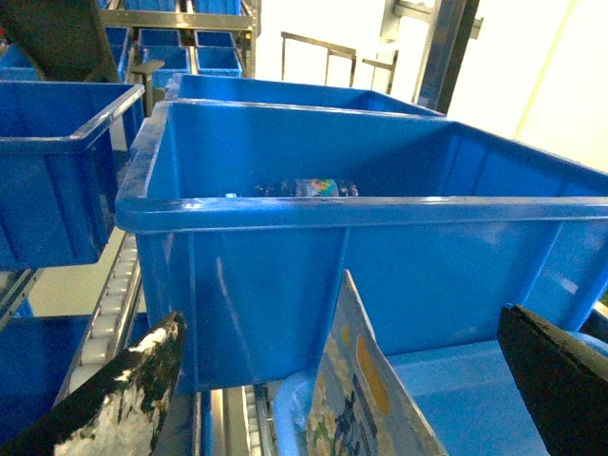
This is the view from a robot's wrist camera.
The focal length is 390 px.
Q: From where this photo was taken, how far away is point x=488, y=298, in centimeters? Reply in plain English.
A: The z-distance from the camera to point x=488, y=298 is 34.8 centimeters.
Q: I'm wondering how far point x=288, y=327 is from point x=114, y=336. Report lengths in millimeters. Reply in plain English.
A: Point x=114, y=336 and point x=288, y=327 sit about 226 millimeters from each other.
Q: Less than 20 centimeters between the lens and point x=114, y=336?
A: no
